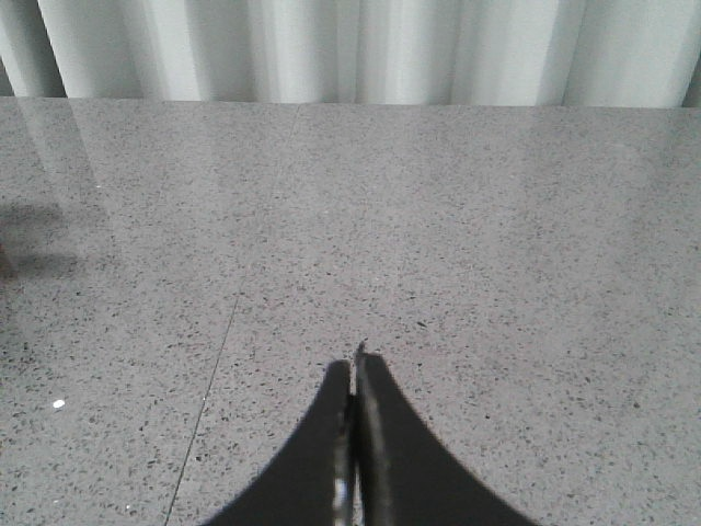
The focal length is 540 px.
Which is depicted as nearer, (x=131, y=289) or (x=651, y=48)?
(x=131, y=289)

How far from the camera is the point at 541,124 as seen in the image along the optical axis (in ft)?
1.913

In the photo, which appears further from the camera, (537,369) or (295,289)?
(295,289)

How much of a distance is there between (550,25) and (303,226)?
0.358 metres

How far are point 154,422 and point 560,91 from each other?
57.2cm

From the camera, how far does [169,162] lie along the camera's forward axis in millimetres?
518

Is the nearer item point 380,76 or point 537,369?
point 537,369

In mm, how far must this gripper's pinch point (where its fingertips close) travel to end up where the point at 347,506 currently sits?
49

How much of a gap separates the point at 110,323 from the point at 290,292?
11.6cm

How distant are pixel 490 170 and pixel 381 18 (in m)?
0.215

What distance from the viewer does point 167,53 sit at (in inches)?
24.04

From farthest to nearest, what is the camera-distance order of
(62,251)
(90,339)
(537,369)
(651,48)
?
(651,48)
(62,251)
(90,339)
(537,369)

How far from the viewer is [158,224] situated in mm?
434

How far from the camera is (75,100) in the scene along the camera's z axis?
0.639m

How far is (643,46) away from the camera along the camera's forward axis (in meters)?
0.588

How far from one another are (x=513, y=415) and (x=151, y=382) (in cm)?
20.1

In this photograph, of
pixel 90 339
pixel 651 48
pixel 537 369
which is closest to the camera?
pixel 537 369

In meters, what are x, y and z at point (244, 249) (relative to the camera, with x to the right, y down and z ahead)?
(-0.077, -0.001, 0.407)

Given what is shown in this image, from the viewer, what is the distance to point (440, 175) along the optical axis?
496 mm

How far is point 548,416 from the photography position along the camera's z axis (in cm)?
28.9

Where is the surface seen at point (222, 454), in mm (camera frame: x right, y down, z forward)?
(-62, 102, 272)

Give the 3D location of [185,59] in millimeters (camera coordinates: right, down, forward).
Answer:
(-180, -212, 605)

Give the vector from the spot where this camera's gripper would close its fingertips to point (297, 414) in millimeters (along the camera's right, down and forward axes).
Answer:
(-30, 56, 173)

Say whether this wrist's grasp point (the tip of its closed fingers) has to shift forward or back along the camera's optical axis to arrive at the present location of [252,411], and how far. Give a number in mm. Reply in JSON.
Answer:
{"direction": "forward", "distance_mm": 175}

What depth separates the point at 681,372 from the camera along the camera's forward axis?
0.313m

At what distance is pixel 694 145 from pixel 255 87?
0.479 m

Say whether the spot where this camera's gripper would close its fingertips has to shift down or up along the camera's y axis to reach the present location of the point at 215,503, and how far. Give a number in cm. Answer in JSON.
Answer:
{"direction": "down", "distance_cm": 8.6}
